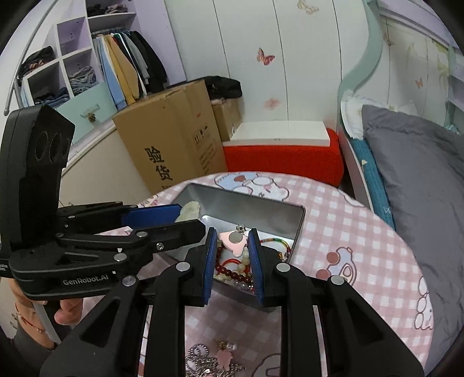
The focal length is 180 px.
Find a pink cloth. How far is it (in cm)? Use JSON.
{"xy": [344, 240], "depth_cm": 18.4}
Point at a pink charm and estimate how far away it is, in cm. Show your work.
Pixel: (234, 241)
Opposite edges: (226, 248), (242, 233)
Size in pixels = √((242 - 226)² + (248 - 233)²) = 22 px
True size ≈ 1.5 cm
Depth = focal length · true size / size in pixels = 180 · 1.5 / 22 = 12.3 cm
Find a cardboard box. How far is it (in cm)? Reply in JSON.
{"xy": [170, 134], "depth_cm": 72.5}
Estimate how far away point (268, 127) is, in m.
1.171
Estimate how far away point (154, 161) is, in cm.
88.7
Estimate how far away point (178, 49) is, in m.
1.007
